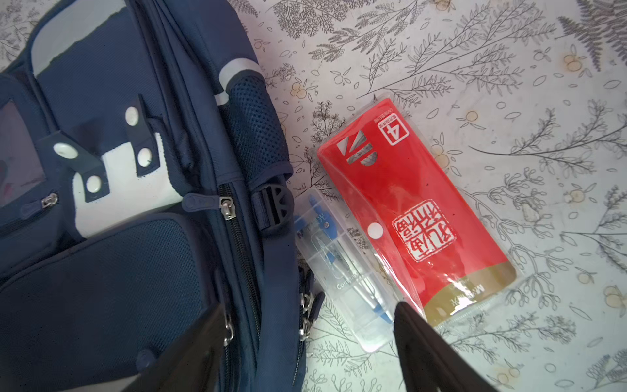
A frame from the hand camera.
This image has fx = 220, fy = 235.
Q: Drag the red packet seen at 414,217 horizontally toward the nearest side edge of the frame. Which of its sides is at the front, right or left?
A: right
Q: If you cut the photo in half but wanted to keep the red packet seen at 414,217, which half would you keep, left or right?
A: right
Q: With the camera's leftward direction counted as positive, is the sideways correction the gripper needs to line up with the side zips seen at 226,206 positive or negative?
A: positive
